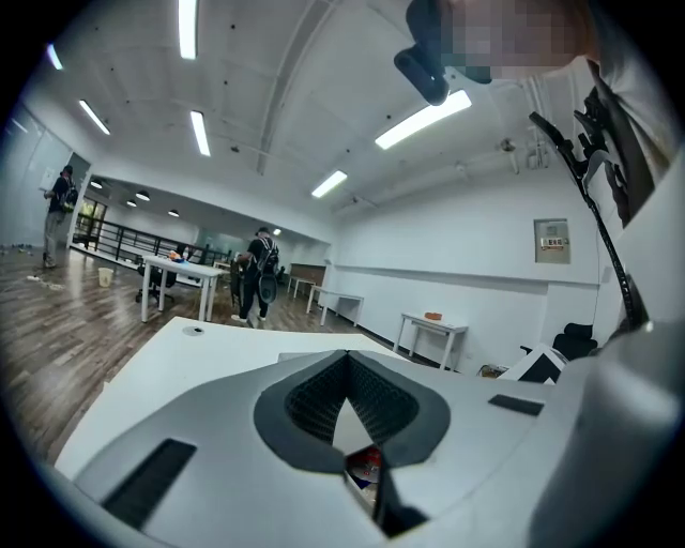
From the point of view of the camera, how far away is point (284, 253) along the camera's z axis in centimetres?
559.9

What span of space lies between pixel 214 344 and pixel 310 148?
3545 millimetres

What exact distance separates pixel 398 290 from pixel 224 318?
2.99 meters

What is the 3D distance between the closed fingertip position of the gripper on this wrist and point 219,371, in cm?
33.1

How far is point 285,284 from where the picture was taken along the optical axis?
19.197 ft

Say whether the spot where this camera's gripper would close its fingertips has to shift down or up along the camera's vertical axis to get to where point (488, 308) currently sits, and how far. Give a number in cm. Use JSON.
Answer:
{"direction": "down", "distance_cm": 42.6}

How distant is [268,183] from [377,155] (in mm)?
2965

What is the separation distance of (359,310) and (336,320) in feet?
2.04

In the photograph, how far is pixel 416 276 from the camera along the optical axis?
2711 mm

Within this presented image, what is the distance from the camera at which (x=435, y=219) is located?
2497mm

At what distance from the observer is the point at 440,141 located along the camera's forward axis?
5.889 feet

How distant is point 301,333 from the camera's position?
1.966 ft

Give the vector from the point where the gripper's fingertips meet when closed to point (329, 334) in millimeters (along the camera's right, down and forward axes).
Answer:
(-78, 213, 553)

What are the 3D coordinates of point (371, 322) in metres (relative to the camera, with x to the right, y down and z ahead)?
(0.559, 1.083, 3.352)

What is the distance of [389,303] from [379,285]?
474 millimetres

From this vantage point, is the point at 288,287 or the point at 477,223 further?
the point at 288,287

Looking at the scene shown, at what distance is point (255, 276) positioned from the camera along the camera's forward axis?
234.2cm

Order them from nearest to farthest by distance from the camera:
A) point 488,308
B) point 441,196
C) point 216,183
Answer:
point 488,308 → point 441,196 → point 216,183

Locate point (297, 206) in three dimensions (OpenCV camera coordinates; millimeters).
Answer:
(-1376, -1872, 4304)

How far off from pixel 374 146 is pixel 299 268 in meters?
4.78

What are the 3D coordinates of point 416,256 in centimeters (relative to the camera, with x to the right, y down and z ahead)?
(124.9, -27.7, 270.9)

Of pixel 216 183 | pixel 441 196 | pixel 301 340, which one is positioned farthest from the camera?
pixel 216 183

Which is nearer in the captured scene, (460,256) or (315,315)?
(460,256)

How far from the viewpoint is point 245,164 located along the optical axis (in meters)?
3.39

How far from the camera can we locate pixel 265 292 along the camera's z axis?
242.4cm

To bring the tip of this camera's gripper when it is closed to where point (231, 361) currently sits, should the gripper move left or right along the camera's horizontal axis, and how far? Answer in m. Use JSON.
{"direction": "left", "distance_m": 0.269}
